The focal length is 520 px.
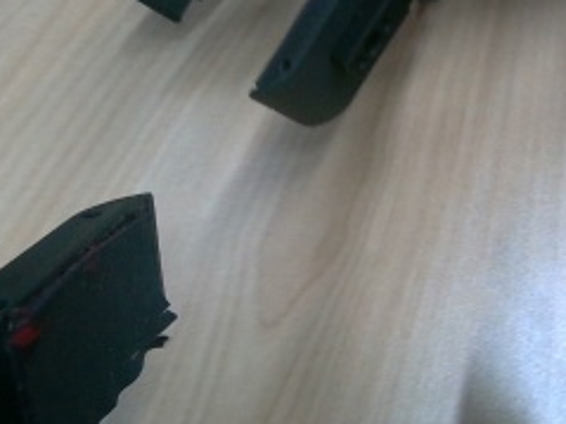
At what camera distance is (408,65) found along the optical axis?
186mm

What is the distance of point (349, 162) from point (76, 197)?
0.084 meters

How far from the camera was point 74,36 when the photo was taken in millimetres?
207

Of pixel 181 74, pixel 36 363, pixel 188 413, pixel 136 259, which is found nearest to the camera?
pixel 36 363

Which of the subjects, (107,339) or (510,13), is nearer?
(107,339)

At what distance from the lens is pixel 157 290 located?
9.2 cm

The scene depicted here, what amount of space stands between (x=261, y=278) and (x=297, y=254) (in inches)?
0.47

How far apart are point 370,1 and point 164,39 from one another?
0.108 m

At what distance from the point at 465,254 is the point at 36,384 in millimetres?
113

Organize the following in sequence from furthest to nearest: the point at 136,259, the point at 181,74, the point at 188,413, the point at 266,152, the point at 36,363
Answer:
the point at 181,74
the point at 266,152
the point at 188,413
the point at 136,259
the point at 36,363

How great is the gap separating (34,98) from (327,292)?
125 mm

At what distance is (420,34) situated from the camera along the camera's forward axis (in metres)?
0.195

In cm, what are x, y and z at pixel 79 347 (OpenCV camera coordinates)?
(-2.6, 1.8, 7.2)

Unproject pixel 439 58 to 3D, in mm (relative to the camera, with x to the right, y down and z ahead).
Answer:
(59, -58, 186)

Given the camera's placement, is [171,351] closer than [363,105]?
Yes

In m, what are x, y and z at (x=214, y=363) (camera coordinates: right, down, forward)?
(-0.017, 0.038, 0.134)

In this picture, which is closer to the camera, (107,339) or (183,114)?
(107,339)

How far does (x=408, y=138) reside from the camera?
168 millimetres

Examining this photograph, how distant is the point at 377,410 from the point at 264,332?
3.5 centimetres

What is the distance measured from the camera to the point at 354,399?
126 millimetres

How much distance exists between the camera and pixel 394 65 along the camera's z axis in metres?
0.186

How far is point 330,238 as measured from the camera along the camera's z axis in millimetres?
150

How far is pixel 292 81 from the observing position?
0.390 ft
